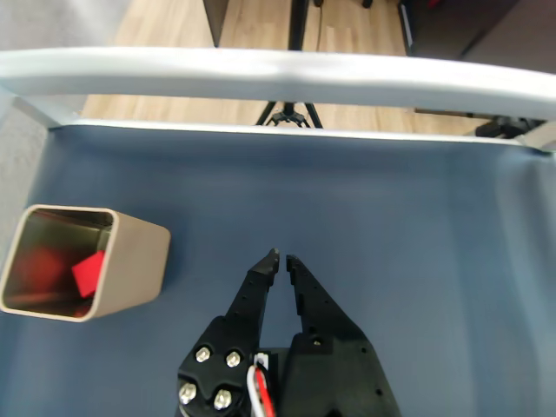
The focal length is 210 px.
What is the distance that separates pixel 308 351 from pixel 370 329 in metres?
0.16

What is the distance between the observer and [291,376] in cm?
6.7

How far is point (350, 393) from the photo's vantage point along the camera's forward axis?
0.209ft

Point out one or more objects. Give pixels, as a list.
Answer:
- cube (87,275)
- container (129,261)

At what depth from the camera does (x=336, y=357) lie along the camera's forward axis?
73 mm

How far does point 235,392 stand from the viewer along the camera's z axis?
2.69 inches

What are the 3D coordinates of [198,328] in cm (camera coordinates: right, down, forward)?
(-7.1, 11.7, 20.8)

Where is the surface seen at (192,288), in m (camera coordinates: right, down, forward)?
(-0.080, 0.081, 0.215)

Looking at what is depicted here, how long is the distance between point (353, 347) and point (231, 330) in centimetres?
4.6

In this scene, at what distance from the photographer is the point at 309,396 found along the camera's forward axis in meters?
0.06

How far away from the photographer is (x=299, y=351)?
75 millimetres

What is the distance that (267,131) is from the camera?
264 millimetres

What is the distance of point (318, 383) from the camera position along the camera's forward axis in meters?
0.07
